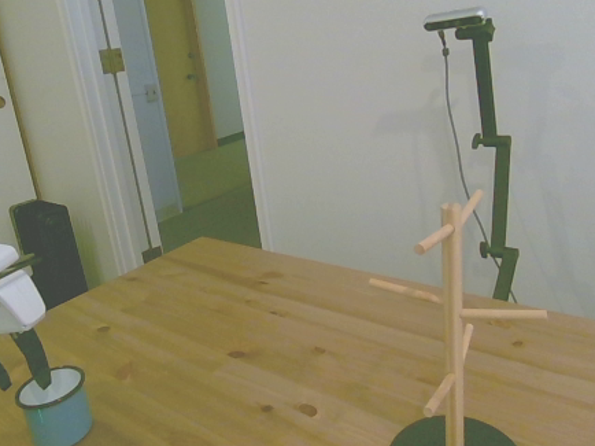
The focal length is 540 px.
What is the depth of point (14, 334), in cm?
70.8
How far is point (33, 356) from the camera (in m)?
0.724
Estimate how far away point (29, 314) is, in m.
0.682
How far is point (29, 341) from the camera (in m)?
0.719
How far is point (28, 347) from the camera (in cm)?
71.7
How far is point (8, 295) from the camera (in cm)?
66.8
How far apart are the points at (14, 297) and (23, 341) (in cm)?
7.7
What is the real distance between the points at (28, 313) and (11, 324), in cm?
3.1
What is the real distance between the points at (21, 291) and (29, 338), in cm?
7.9
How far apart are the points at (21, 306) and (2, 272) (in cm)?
5.1
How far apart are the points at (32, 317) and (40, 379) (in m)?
0.107
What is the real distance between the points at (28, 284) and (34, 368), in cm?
12.3
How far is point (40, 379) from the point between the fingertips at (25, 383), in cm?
5.1
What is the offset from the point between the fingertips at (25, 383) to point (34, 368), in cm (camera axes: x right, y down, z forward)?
3.2, -3.5, -3.9
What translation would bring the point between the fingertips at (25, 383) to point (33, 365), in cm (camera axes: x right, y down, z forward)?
3.0, -3.9, -4.1
